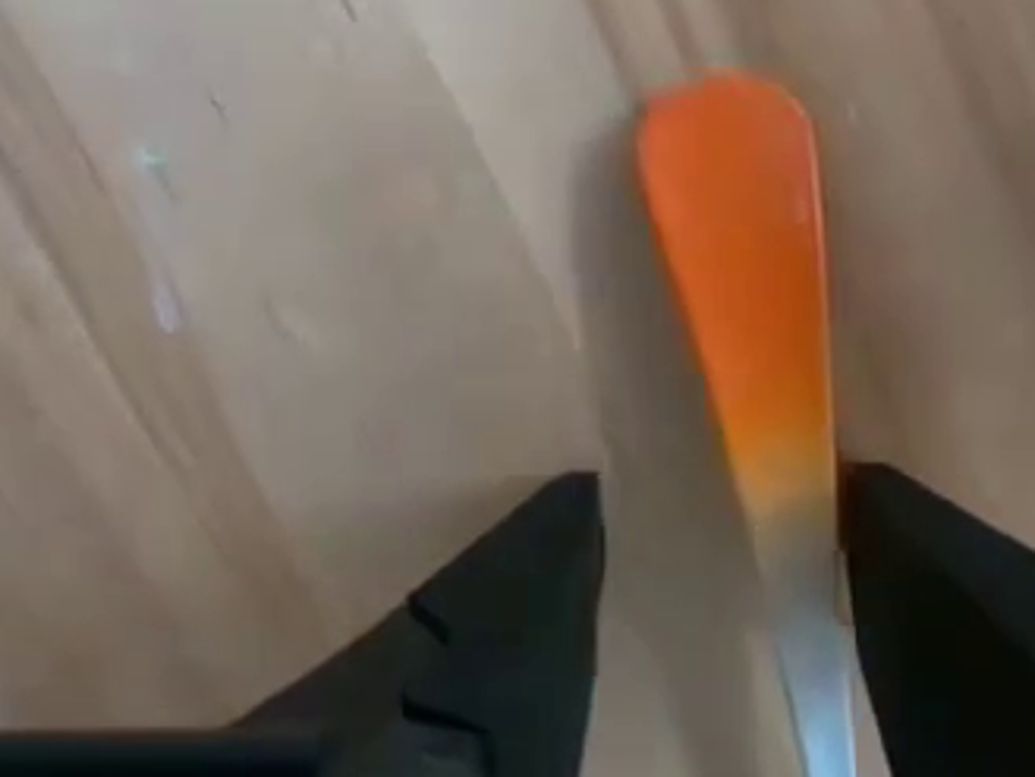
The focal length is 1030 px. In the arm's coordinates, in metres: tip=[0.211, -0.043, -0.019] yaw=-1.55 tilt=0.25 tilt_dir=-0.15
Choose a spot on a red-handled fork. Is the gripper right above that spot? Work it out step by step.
Red-handled fork: pixel (747, 278)
Spot straight below the gripper: (720, 513)
Error right in the image: about 0.001 m
Error up in the image: about 0.025 m
Image right, in the arm's axes = (cos(yaw), sin(yaw)) = (cos(-1.55), sin(-1.55)) = (0.021, -1.000)
Image up, in the arm's axes = (-sin(yaw), cos(yaw)) = (1.000, 0.021)
Move = error right * image right + error up * image up = 0.001 * (0.021, -1.000) + 0.025 * (1.000, 0.021) = (0.025, 0.000) m
New position = tip + move = (0.211, -0.043) + (0.025, 0.000) = (0.236, -0.043) m
Length of the move = sqrt(0.025^2 + 0.000^2) = 0.025 m
Lined up (within 0.02 m)? 0.025 >= 0.02, so no
